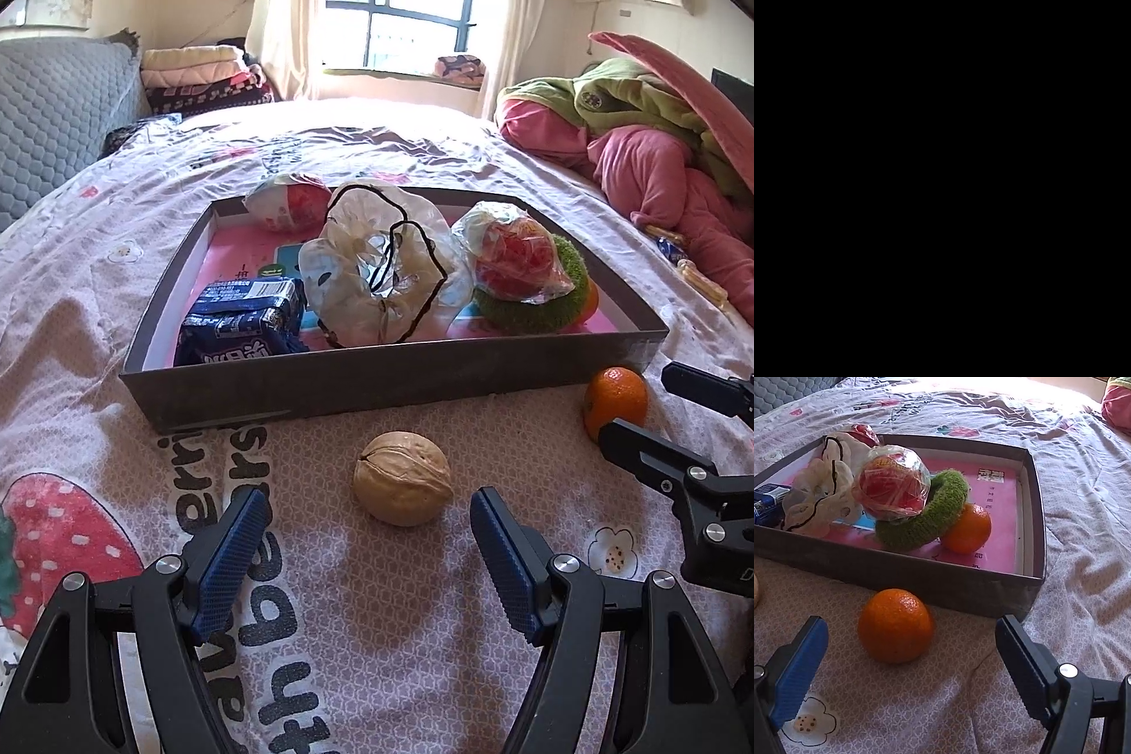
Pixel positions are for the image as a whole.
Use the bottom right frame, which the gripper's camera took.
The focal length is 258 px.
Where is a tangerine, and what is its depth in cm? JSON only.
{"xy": [896, 625], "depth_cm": 11.5}
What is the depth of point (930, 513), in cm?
15.6
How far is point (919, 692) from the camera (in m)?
0.118
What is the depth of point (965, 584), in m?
0.139
